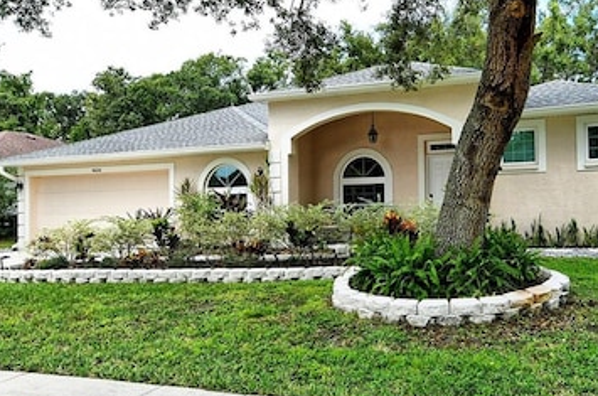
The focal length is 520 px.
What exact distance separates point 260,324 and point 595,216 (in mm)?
8012

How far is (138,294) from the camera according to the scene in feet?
26.9

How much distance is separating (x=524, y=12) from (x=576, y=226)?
6.50 meters

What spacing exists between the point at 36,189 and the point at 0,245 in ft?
16.0

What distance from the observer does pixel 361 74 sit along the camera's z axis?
12.2m

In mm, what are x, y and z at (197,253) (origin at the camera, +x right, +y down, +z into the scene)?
(-1861, 1053, 10314)

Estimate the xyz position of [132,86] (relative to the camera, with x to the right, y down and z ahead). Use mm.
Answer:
(-8347, -5734, 27964)

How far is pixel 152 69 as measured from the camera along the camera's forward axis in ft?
95.3

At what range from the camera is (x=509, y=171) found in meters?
10.9

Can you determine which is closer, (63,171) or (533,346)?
(533,346)

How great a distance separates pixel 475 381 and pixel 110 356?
11.0 feet

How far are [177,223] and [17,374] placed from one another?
797cm

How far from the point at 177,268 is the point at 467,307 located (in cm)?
589

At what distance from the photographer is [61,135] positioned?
39052mm

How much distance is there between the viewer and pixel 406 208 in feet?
32.3

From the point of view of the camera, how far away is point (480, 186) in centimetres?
617

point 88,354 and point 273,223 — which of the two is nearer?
point 88,354

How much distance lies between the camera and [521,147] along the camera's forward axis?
10.9m

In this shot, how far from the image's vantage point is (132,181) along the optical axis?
1484cm

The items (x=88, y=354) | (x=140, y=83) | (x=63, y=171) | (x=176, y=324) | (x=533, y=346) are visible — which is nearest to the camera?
(x=533, y=346)

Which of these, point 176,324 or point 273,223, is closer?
point 176,324

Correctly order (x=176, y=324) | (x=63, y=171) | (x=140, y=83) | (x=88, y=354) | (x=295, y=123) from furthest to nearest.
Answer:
(x=140, y=83)
(x=63, y=171)
(x=295, y=123)
(x=176, y=324)
(x=88, y=354)

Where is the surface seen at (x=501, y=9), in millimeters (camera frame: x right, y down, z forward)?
(2318, -2162, 5613)
